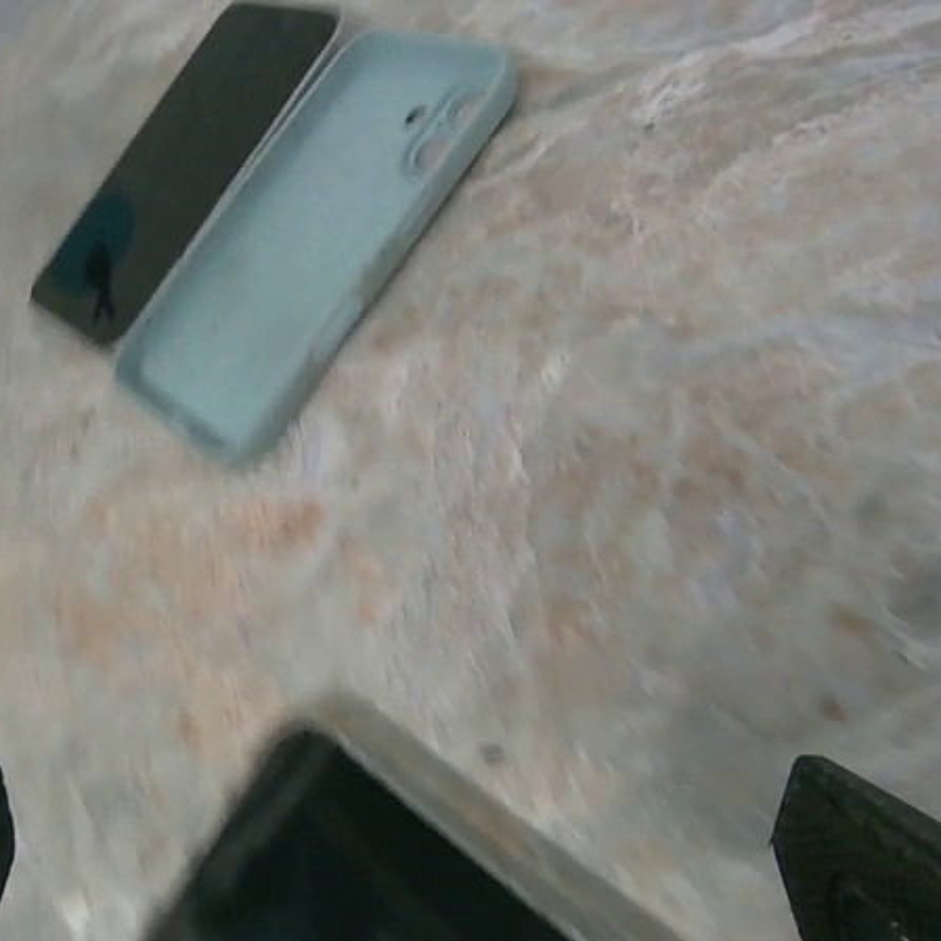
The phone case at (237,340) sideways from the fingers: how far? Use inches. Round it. left by 2
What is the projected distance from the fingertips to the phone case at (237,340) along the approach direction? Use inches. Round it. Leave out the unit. 7
